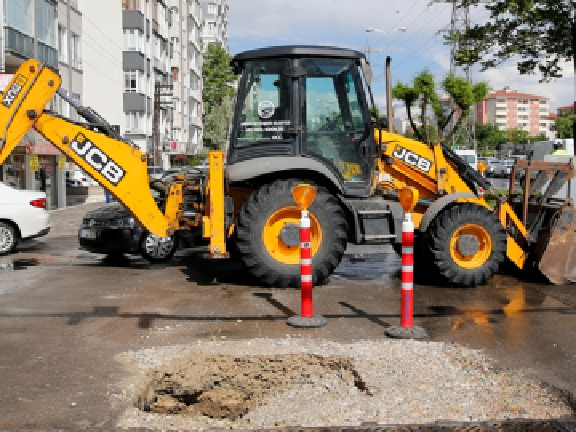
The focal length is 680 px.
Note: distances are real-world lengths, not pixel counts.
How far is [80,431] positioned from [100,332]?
252cm

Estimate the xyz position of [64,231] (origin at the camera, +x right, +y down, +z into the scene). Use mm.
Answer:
(-6275, 425, 19283)

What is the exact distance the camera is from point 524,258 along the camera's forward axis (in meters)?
9.55

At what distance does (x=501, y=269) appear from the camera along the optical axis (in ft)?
33.8

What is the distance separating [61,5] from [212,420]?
33.9 meters

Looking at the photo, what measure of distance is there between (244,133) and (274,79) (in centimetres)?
82

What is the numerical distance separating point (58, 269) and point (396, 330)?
675 centimetres

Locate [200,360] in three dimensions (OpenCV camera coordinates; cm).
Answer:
(-72, 119, 562)

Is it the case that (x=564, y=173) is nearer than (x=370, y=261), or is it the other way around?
(x=564, y=173)

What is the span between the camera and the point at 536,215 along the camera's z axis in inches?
389

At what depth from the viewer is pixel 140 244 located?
466 inches

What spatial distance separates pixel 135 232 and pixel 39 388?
678cm

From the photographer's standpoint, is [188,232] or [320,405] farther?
[188,232]

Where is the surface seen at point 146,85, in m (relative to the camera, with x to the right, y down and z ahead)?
(-10.48, -9.67, 50.56)

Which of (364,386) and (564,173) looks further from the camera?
(564,173)

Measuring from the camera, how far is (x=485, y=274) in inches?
356

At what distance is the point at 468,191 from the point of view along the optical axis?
10.0 m

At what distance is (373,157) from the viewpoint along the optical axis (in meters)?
9.17

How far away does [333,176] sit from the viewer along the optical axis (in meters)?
8.88

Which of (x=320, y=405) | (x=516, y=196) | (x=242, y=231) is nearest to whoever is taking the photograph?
(x=320, y=405)

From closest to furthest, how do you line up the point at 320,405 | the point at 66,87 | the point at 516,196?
the point at 320,405, the point at 516,196, the point at 66,87

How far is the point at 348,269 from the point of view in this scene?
11.0 meters

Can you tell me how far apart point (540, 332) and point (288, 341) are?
2.53 metres
